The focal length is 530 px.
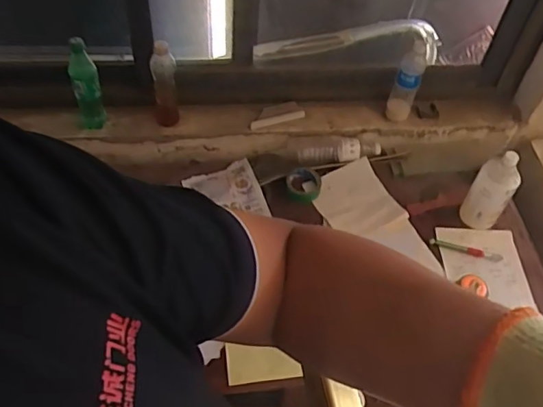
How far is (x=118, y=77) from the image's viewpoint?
1.324 metres

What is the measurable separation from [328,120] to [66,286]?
1.226 m

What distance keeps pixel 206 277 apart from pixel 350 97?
122.7cm

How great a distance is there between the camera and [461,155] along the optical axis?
4.728 ft

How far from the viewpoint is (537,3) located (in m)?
1.287

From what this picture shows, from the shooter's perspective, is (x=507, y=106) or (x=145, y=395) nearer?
(x=145, y=395)

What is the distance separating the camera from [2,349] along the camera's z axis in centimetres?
19.5

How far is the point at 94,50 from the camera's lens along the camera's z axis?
4.896 ft

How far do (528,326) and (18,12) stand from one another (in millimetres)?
1566

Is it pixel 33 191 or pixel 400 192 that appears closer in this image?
pixel 33 191

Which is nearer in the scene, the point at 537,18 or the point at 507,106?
the point at 537,18

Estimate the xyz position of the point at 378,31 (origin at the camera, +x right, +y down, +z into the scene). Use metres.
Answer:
(0.283, -0.456, 1.407)

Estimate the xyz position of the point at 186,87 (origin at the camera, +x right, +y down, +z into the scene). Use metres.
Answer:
(-0.227, -0.311, 1.418)

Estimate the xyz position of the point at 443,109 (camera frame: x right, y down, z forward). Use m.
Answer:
(0.484, -0.263, 1.485)

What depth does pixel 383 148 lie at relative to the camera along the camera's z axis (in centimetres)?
142.4

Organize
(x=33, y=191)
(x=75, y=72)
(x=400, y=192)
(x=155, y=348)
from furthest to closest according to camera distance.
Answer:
1. (x=400, y=192)
2. (x=75, y=72)
3. (x=155, y=348)
4. (x=33, y=191)

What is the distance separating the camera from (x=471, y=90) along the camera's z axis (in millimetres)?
1473

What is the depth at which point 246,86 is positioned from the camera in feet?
4.722

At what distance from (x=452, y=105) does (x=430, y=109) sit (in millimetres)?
60

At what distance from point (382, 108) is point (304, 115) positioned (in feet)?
0.731

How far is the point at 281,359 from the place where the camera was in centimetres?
102.0

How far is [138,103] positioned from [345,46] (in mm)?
552

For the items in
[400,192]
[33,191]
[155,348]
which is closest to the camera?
[33,191]
